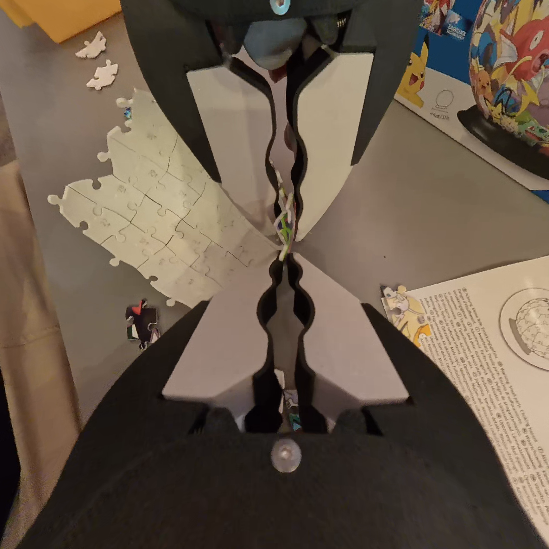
further back: point x=348, y=323 or point x=116, y=73:
point x=116, y=73
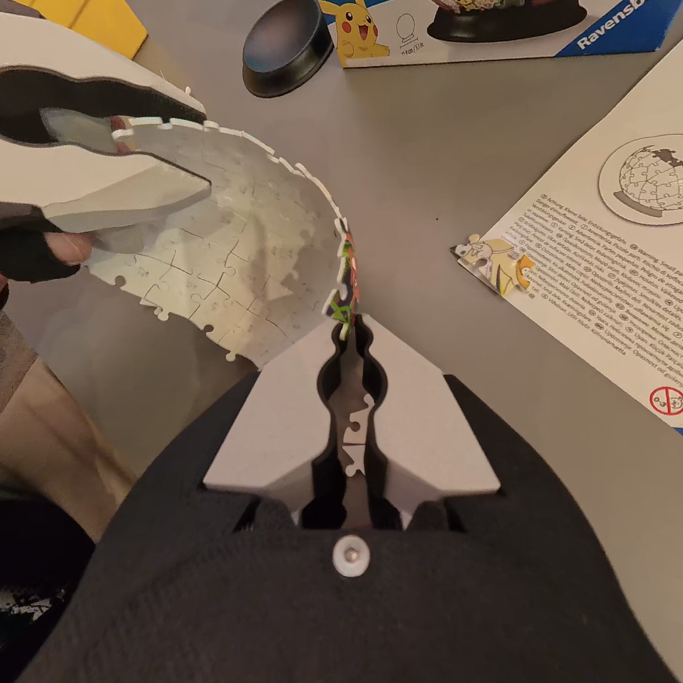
further back: point x=548, y=138 or point x=267, y=455:
point x=548, y=138
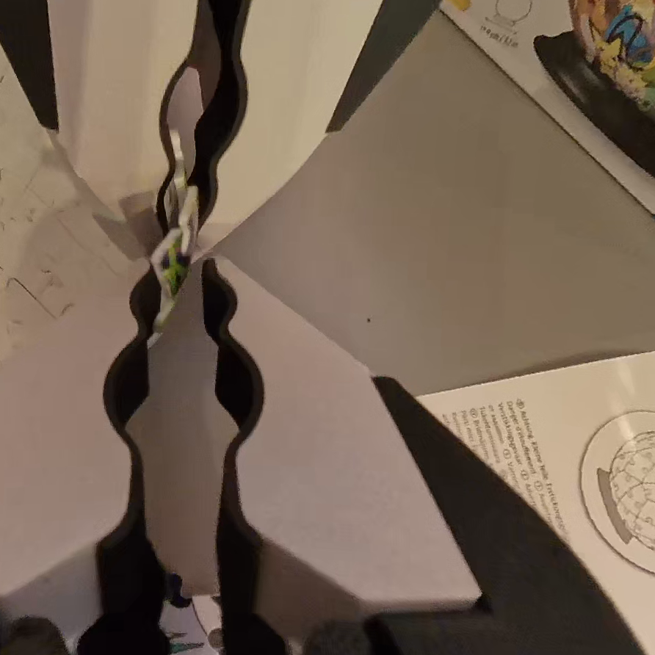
further back: point x=461, y=310 or point x=87, y=612:
point x=461, y=310
